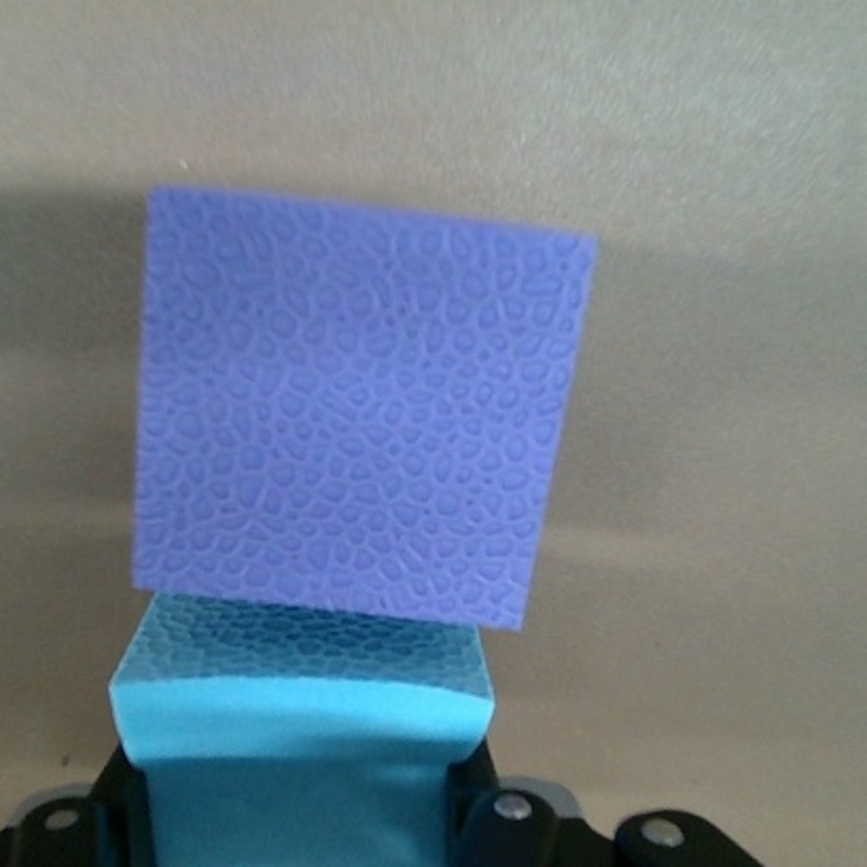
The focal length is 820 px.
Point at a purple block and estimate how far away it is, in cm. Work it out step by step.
Pixel: (355, 367)
Endpoints: (143, 385), (558, 431)
Apparent span = √((558 - 143)² + (431 - 385)²) = 418 px
Physical span ≈ 5.7 cm
Depth = focal length × physical span / apparent span = 820 × 5.7 / 418 = 11.2 cm
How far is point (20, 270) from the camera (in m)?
0.167
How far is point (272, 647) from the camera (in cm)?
13.1
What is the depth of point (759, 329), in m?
0.169
